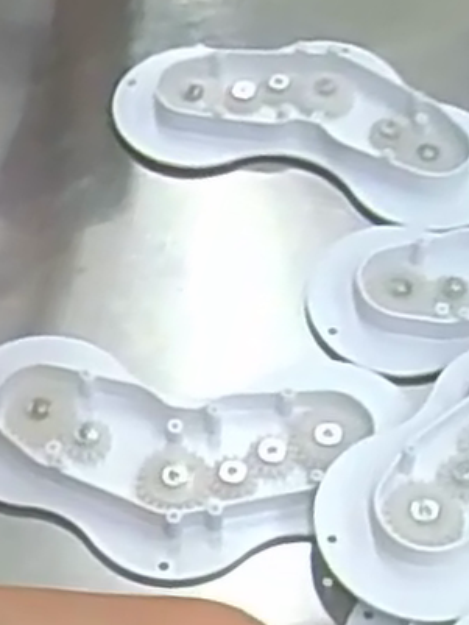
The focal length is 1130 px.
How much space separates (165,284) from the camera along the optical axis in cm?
40.6

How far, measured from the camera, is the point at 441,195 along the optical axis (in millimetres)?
420

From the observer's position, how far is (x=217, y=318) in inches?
15.51

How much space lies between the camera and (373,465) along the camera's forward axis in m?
0.340

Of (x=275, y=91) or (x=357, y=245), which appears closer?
(x=357, y=245)

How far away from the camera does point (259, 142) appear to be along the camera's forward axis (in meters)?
0.433

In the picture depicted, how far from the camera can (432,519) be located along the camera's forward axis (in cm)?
32.6

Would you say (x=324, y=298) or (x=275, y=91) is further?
(x=275, y=91)

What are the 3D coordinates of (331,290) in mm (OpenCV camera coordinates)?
(33, -7, 391)

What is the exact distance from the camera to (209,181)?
0.432 metres

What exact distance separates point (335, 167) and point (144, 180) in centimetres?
7.1

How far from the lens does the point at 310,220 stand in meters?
0.417

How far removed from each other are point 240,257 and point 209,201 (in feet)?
0.097

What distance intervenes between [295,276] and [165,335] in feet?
0.166

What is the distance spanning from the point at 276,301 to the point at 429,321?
0.173 feet

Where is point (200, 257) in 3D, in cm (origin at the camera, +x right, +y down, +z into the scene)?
(-1.2, -1.9, 41.3)

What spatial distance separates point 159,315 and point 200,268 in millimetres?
25

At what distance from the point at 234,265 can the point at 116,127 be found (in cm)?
7.7

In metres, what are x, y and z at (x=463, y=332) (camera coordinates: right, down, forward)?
(0.076, 0.007, 0.381)

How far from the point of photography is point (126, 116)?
443 millimetres
